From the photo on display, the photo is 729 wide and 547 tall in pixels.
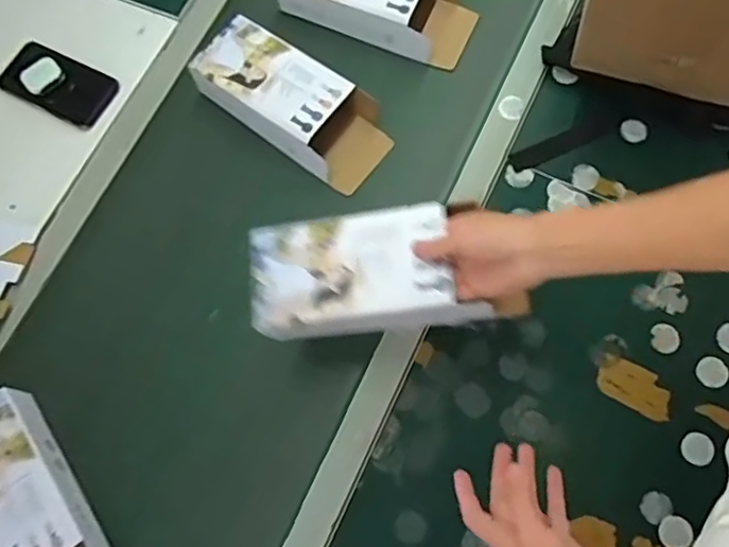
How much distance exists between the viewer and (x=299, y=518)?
2.187 feet

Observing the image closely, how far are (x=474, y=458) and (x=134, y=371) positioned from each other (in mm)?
404

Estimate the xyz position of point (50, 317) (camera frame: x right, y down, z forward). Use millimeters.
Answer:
(-345, 49, 717)

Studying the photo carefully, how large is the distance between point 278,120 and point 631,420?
528mm

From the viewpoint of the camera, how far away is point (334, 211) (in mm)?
764

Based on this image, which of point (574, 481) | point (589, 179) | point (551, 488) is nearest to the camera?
point (551, 488)

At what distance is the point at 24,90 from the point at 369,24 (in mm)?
449

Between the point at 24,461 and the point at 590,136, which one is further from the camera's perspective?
the point at 590,136

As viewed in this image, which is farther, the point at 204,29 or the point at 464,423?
the point at 204,29

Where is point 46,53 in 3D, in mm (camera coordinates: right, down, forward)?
(-415, -288, 854)

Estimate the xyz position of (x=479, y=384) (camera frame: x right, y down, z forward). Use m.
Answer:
(0.127, 0.122, 0.674)

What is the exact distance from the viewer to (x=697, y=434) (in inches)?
25.21

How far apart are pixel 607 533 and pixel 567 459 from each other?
8.3 cm

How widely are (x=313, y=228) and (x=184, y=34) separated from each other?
406mm

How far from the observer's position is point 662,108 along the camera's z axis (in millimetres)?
743

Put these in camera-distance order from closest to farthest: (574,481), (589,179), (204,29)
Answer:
(574,481)
(589,179)
(204,29)

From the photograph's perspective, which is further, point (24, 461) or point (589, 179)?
point (589, 179)

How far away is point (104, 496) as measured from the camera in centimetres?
70.6

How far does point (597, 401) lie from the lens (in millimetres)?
664

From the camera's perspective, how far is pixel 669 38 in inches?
23.37

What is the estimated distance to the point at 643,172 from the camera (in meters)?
0.73

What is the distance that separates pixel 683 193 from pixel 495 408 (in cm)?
34.4

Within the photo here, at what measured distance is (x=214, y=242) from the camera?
78.3 centimetres
